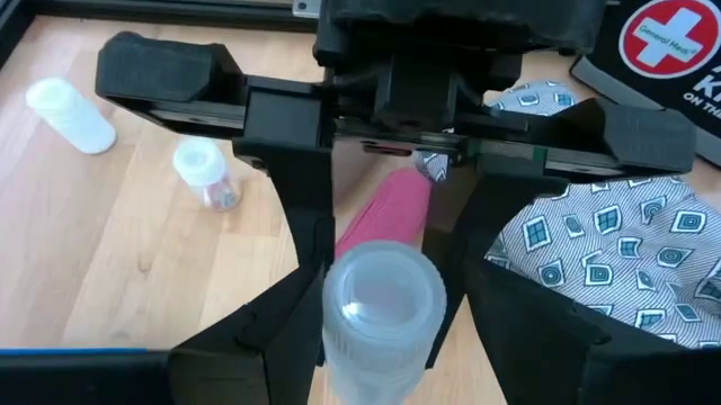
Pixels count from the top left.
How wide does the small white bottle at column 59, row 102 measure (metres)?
0.035 metres.
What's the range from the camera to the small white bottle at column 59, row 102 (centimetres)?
27.2 centimetres.
